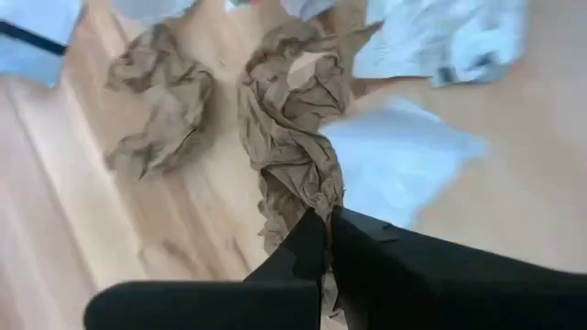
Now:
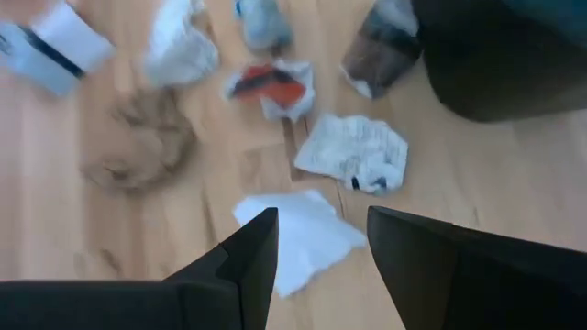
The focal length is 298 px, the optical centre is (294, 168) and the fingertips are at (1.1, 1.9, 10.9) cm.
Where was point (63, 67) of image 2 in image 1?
[42, 48]
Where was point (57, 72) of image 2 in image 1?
[37, 57]
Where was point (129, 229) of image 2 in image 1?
[180, 212]
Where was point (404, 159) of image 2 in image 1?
[518, 12]
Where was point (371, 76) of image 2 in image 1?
out of view
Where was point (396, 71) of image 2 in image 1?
out of view
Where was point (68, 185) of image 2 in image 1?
[101, 183]
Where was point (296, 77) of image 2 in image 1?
out of view
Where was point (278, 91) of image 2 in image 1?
out of view
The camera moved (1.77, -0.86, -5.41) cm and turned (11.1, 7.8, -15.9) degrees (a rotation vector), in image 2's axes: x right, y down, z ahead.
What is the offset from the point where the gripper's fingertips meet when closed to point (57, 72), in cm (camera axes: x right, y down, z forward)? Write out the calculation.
In image 1: (37, 57)
Lens distortion: small
Without the rotation = (37, 57) rotated by (-11.1, -7.8, 15.9) degrees = (19, 36)
Disparity in x = 19 - 57 = -38 px
Pixels from centre = 19 - 294 = -275 px
Depth = (focal length * move right - pixels from centre * move ahead) / disparity = (298 * 1.77 - (-275) * (-5.41)) / (-38) = (527.46 - 1487.75) / (-38) = -960.29 / (-38) = 25.3 cm
Right of the camera ~ -20.4 cm
Down from the camera ~ -8.2 cm
Offset = (right, down, depth) - fingertips = (-20.4, -8.2, 25.3) - (1.1, 1.9, 10.9) = (-21.5, -10.1, 14.4) cm
Between the fingers? no
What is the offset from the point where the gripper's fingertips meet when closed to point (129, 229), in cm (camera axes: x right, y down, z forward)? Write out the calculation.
In image 1: (180, 212)
Lens distortion: small
Without the rotation = (180, 212) rotated by (-11.1, -7.8, 15.9) degrees = (108, 235)
Disparity in x = 108 - 129 = -21 px
Pixels from centre = 108 - 294 = -186 px
Depth = (focal length * move right - pixels from centre * move ahead) / disparity = (298 * 1.77 - (-186) * (-5.41)) / (-21) = (527.46 - 1006.26) / (-21) = -478.8 / (-21) = 22.8 cm
Right of the camera = (x - centre x) * depth / focal length = (129 - 294) * 22.8 / 298 = -12.6 cm
Down from the camera = (y - centre y) * depth / focal length = (229 - 168) * 22.8 / 298 = 4.7 cm
Offset = (right, down, depth) - fingertips = (-12.6, 4.7, 22.8) - (1.1, 1.9, 10.9) = (-13.7, 2.8, 11.9) cm
Between the fingers? no
